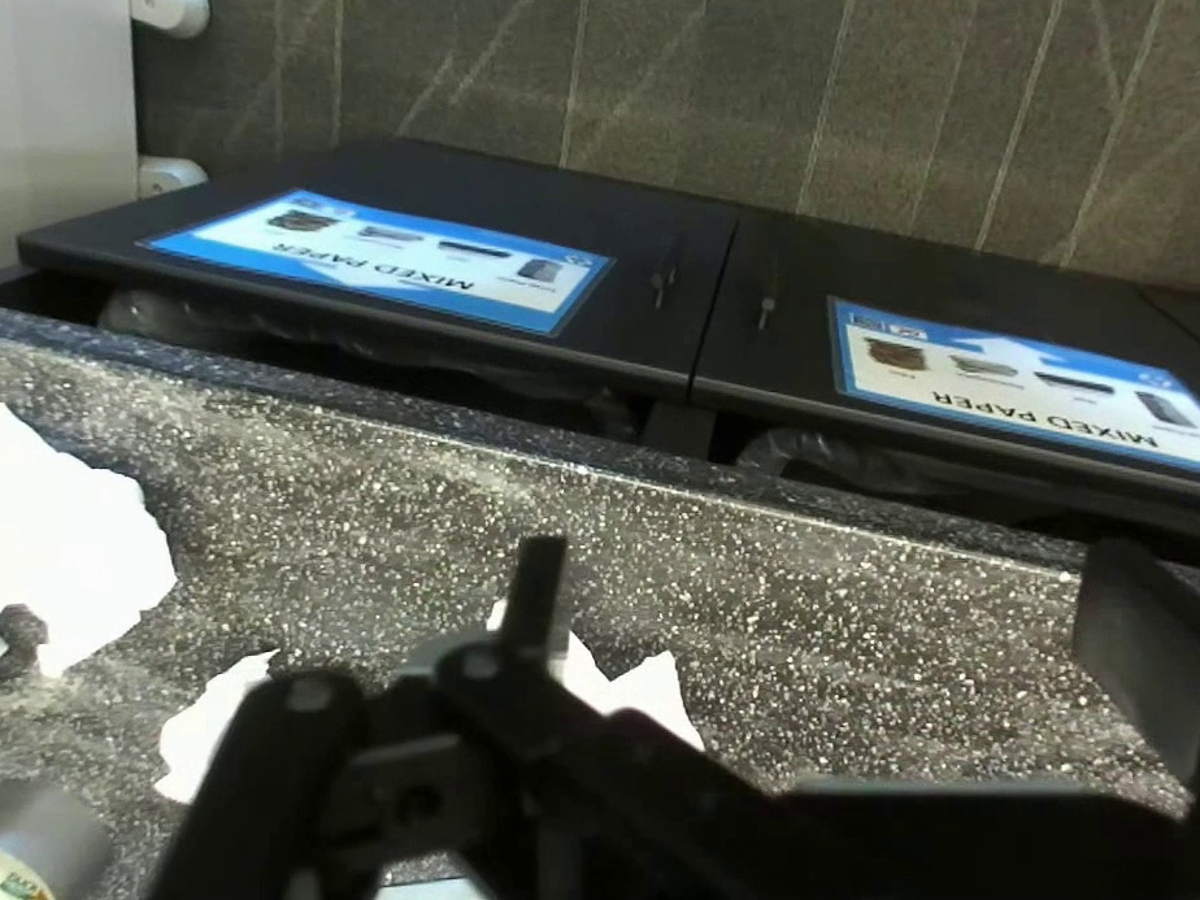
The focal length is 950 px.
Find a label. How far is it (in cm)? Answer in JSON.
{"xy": [483, 274], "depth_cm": 70.5}
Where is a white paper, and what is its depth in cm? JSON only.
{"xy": [62, 538], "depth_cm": 43.2}
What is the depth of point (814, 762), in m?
0.478
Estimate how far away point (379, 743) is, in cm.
10.9
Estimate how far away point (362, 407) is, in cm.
44.7
